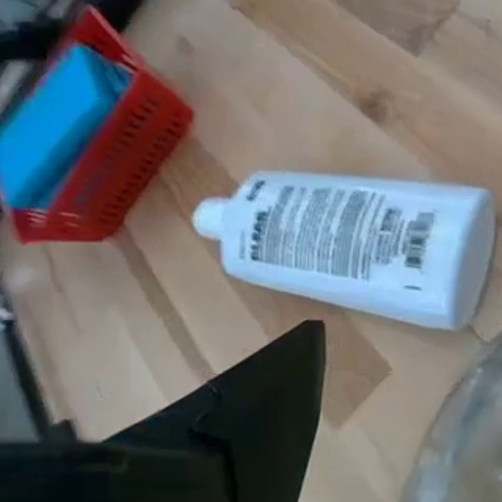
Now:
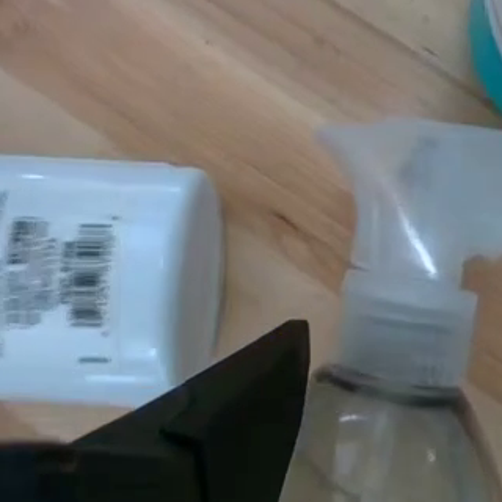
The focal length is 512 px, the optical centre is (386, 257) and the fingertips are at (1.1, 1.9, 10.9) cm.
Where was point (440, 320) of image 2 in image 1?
out of view
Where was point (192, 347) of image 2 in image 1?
[466, 296]
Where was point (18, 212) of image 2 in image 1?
[388, 205]
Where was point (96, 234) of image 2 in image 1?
[425, 218]
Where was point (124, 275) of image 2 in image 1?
[435, 243]
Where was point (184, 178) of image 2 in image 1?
[477, 193]
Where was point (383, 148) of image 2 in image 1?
out of view
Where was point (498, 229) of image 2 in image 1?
out of view
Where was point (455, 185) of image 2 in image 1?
out of view
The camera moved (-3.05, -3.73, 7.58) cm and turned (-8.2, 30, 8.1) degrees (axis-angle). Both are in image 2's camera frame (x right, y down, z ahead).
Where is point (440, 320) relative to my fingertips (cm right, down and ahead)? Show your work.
Match in image 1: out of view, so can't triangulate
Estimated depth ≈ 11.0 cm
Right of the camera = (x - centre x) * depth / focal length = (440 - 386) * 11.0 / 512 = 1.2 cm
Down from the camera = (y - centre y) * depth / focal length = (320 - 257) * 11.0 / 512 = 1.4 cm
From the fingertips = (right, down, depth) - fingertips = (1.2, 1.4, 11.0) - (1.1, 1.9, 10.9) = (0.1, -0.5, 0.1) cm
Between the fingers? yes
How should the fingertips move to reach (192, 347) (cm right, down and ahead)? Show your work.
Match in image 1: (466, 296)
Lens distortion: small
Corrected for the turn = (466, 296) rotated by (8.2, -30, -8.1) degrees = (188, 229)
Shift in y = 229 - 347 = -118 px
Pixels from centre = 229 - 257 = -28 px
Depth = (focal length * move down - pixels from centre * move ahead) / shift = (512 * (-3.73) - (-28) * 7.58) / (-118) = (-1909.76 - (-212.24)) / (-118) = -1697.52 / (-118) = 14.4 cm
Right of the camera = (x - centre x) * depth / focal length = (192 - 386) * 14.4 / 512 = -5.5 cm
Down from the camera = (y - centre y) * depth / focal length = (347 - 257) * 14.4 / 512 = 2.5 cm
From the fingertips = (right, down, depth) - fingertips = (-5.5, 2.5, 14.4) - (1.1, 1.9, 10.9) = (-6.6, 0.6, 3.5) cm
Between the fingers? no
